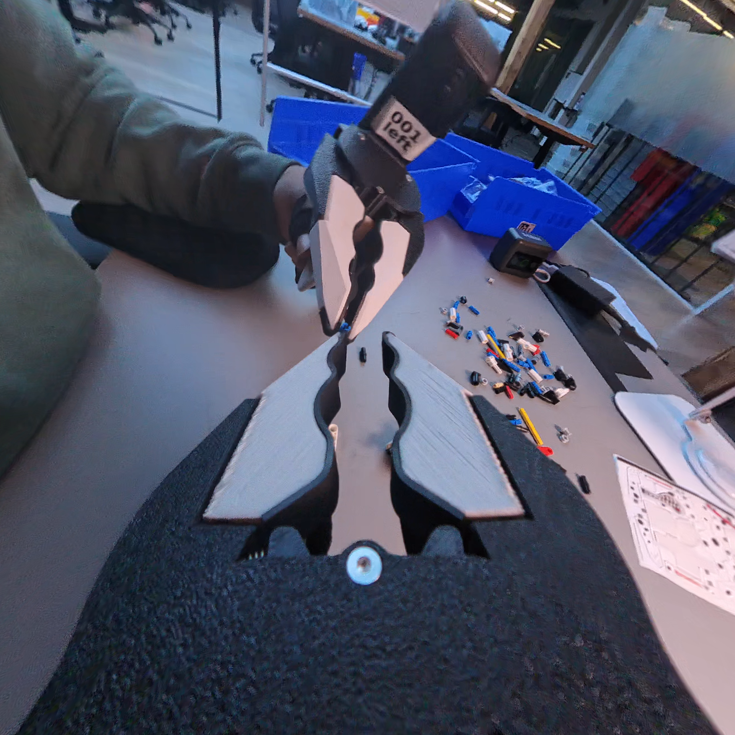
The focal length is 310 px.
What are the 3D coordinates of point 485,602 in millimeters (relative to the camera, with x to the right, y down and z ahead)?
(18, 36, 47)

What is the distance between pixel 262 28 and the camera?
9.917 ft

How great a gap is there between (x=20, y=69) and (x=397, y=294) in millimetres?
350

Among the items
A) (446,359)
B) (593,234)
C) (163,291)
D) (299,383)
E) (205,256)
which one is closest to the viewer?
(299,383)

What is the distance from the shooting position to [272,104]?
279.5cm

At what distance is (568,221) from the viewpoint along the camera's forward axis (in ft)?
2.049

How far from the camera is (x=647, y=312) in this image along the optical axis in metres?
2.691

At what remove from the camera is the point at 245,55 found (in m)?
3.714

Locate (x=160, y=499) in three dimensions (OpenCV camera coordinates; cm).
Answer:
(-4.4, 2.8, 6.6)

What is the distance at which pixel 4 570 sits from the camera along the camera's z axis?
0.458ft

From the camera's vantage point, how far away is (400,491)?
7.3 cm

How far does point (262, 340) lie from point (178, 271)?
10.4 cm

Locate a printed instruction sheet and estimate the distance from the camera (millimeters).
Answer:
[676, 529], 280 millimeters

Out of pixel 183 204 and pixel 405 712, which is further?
pixel 183 204

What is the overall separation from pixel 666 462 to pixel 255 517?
0.447m

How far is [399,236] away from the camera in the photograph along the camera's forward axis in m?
0.210

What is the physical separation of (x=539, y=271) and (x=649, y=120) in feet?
17.781

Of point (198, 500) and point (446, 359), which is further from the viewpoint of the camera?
point (446, 359)

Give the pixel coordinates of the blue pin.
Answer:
(344, 327)
